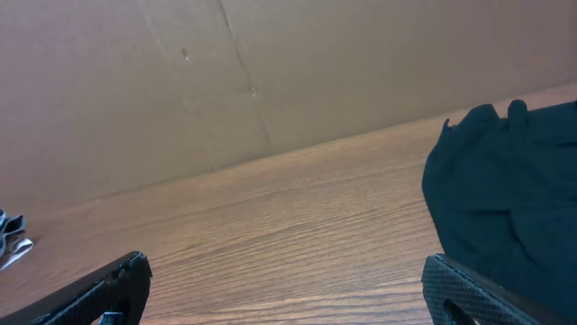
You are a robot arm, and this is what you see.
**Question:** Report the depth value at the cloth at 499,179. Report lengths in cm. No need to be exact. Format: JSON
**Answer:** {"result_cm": 36}

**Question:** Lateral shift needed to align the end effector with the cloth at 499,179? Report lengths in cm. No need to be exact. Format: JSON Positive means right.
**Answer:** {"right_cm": 27}

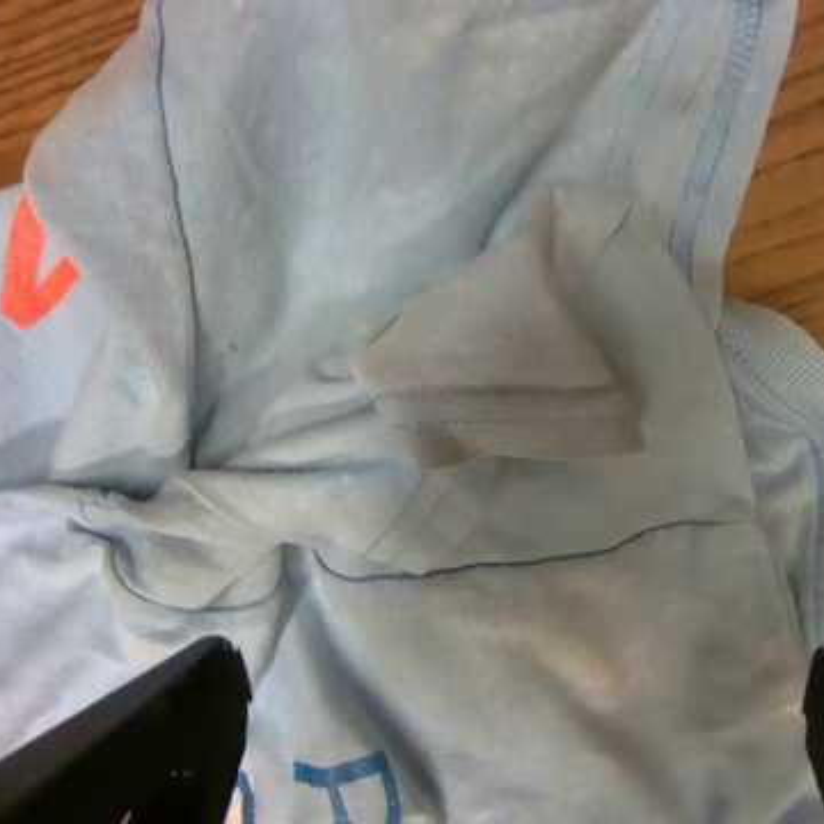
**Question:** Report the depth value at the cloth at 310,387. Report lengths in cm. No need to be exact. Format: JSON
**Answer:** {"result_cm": 19}

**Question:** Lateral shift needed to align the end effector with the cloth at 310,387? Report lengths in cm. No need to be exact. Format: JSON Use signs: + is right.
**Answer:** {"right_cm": -6}

